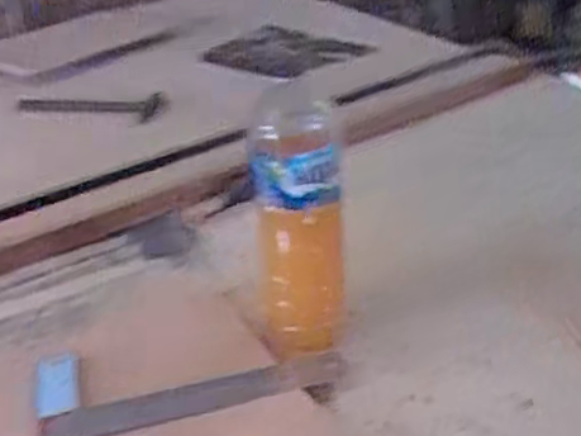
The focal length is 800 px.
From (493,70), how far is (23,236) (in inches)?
35.03

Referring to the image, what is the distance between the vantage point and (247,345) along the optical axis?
88.9 cm

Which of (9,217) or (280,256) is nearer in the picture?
(280,256)

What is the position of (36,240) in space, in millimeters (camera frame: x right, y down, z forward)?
(-332, 29, 1041)

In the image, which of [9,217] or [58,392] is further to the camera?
[9,217]

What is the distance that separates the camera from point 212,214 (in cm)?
114.3

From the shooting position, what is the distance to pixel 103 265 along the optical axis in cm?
104.9

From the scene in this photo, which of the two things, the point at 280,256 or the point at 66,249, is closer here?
the point at 280,256

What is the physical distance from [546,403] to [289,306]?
10.85 inches

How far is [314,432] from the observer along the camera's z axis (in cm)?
73.6

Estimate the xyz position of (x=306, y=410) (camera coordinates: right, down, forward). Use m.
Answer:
(0.016, 0.182, 0.757)

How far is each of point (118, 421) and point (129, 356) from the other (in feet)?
0.524

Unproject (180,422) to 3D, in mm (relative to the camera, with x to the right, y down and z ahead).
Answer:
(-104, 192, 750)

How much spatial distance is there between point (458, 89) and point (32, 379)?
901 mm

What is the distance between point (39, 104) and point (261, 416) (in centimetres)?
103.0

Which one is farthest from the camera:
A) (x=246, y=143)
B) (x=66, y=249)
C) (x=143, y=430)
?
(x=246, y=143)

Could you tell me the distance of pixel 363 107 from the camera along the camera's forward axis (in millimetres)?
1349

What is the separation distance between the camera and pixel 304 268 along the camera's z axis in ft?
2.656

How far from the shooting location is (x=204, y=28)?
2036 mm

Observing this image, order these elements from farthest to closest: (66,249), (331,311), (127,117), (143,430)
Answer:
(127,117) → (66,249) → (331,311) → (143,430)

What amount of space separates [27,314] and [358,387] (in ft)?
1.426

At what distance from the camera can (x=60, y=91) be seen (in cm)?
150.0

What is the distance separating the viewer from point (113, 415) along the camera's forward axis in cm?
74.6
